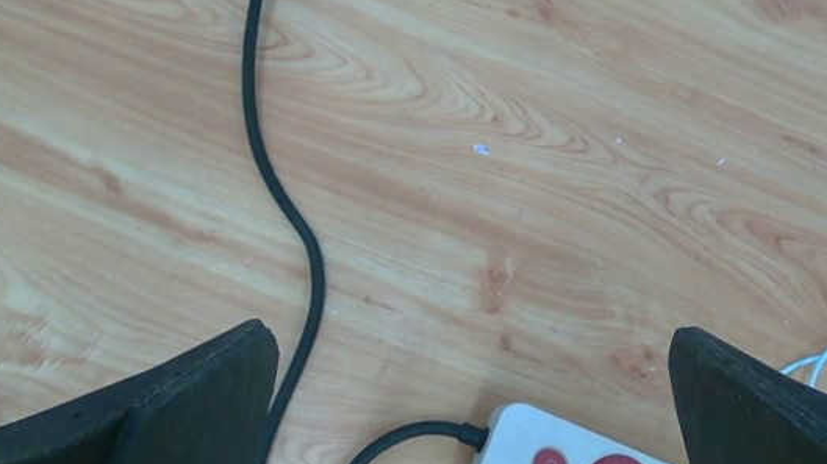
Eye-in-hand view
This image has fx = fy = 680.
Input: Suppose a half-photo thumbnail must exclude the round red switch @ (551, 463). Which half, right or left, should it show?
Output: Left.
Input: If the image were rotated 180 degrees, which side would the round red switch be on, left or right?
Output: Left.
